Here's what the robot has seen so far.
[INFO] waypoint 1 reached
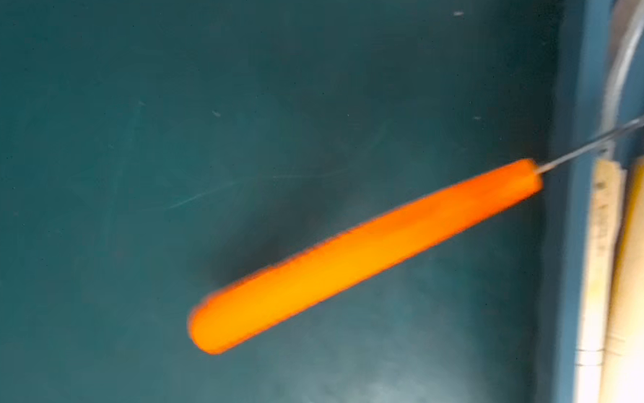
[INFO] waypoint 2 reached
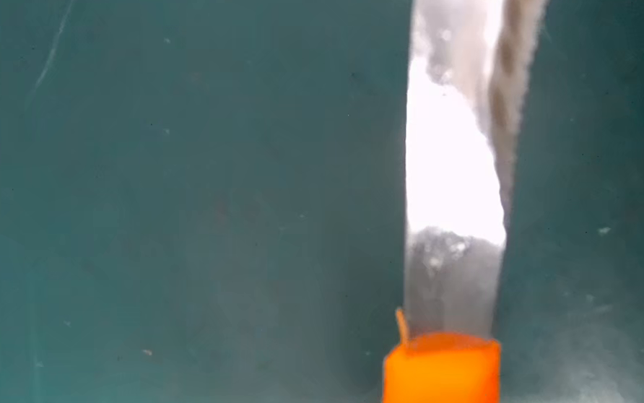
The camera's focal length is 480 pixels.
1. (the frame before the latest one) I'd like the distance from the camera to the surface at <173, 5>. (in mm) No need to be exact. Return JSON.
{"estimate_mm": 236}
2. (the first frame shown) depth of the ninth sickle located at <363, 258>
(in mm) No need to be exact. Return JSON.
{"estimate_mm": 156}
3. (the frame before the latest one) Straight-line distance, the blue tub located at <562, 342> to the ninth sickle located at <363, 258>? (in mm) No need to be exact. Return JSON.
{"estimate_mm": 70}
